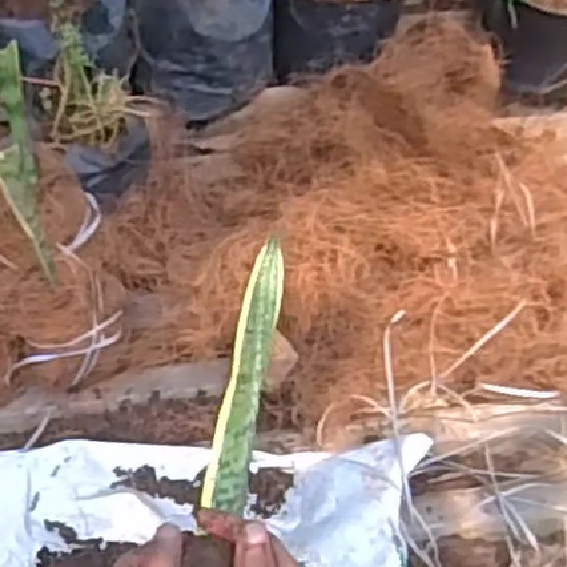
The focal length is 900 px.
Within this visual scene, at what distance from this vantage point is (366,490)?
736mm

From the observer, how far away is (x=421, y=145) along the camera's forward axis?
0.893m

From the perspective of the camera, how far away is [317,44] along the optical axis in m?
0.975

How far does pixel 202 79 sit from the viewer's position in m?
0.953

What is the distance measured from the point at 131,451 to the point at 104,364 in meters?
0.084

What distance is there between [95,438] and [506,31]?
567mm

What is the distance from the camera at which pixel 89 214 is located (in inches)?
31.73

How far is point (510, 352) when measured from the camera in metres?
0.834

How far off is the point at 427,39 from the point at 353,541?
52.7cm

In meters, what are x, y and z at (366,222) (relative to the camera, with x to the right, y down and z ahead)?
(0.070, -0.049, 0.829)

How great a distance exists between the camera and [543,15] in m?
0.958

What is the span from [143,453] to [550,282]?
1.304 ft

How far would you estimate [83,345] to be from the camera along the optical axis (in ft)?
2.500

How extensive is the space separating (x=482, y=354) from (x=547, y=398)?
0.249 feet

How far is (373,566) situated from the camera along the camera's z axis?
718mm

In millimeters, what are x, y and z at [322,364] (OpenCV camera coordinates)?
(34, 74, 822)

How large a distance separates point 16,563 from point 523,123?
0.686 meters

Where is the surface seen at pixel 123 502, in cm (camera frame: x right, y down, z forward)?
(-13.5, 18.4, 73.9)
